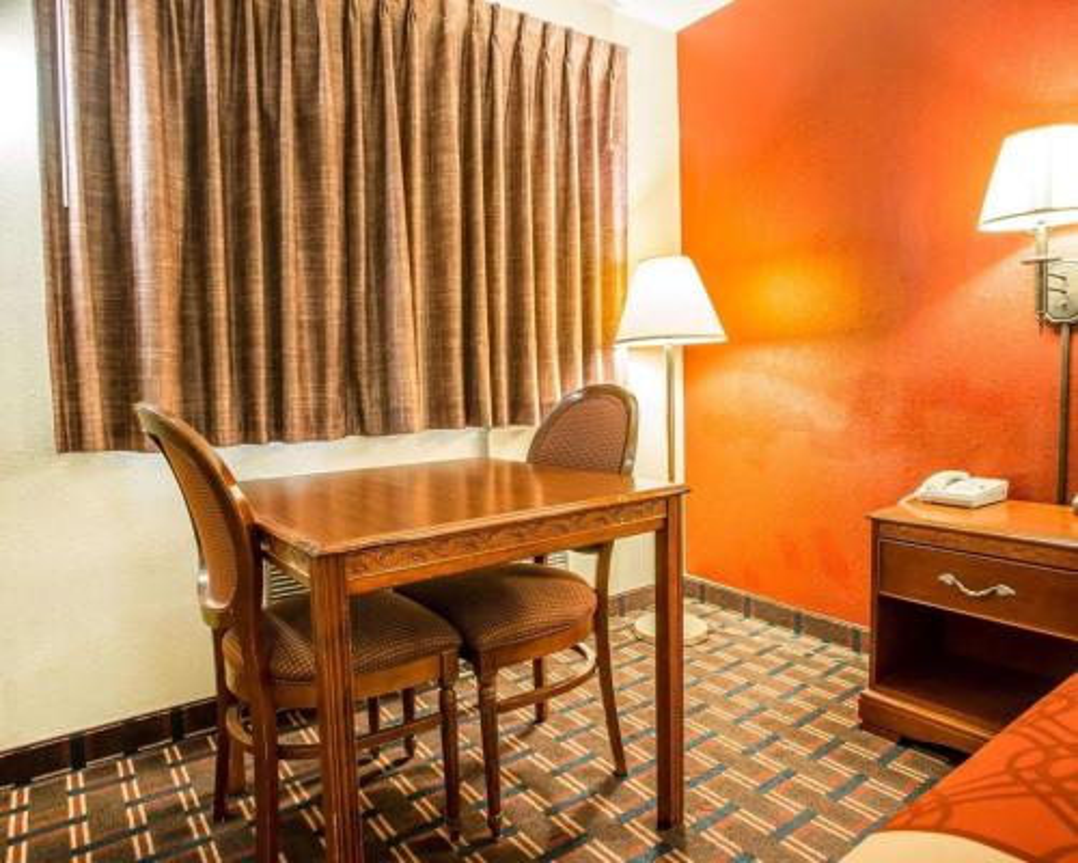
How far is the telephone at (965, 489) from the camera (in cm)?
211.4
